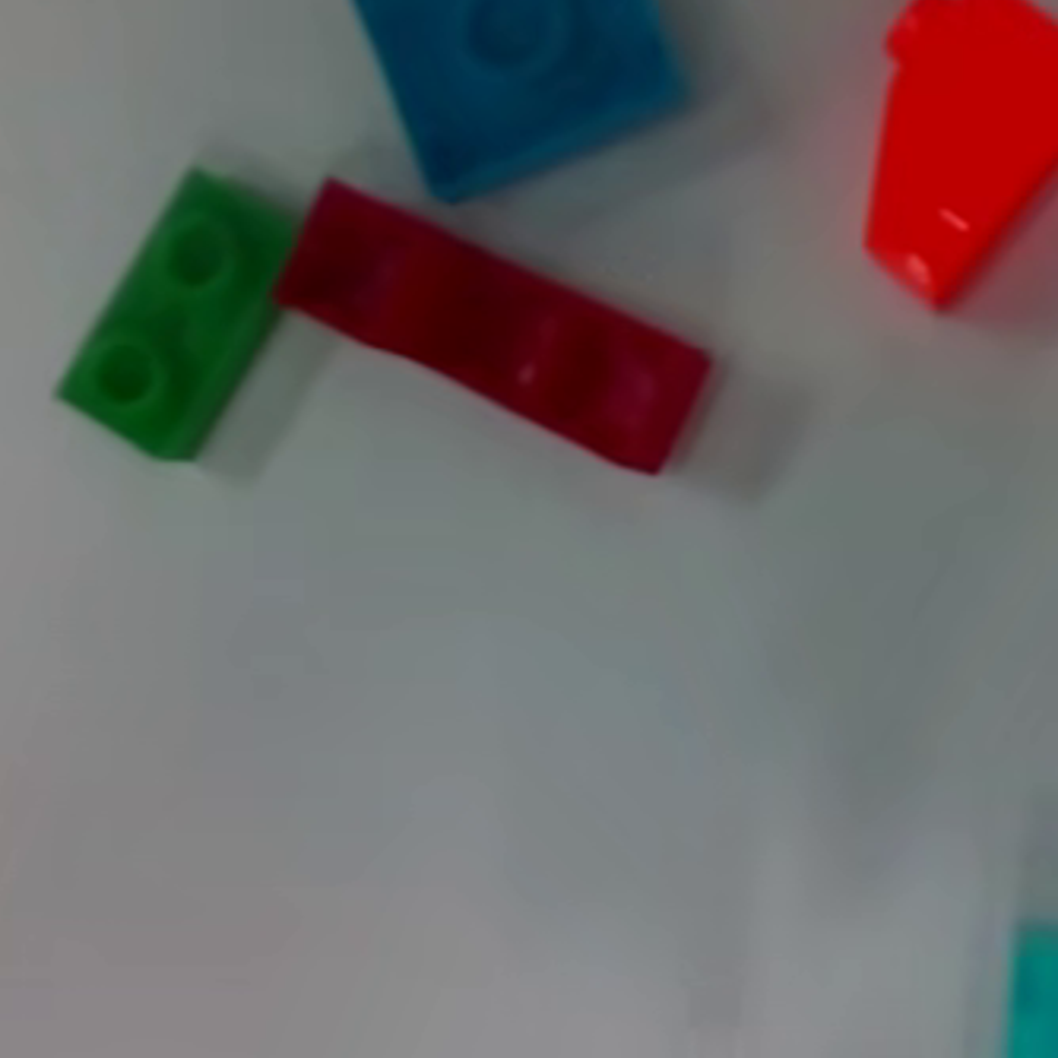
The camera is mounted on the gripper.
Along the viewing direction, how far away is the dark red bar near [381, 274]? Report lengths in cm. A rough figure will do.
Estimated at 22 centimetres.
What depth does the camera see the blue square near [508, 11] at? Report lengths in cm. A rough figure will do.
I'd say 22 centimetres.
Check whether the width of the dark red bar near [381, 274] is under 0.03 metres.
yes
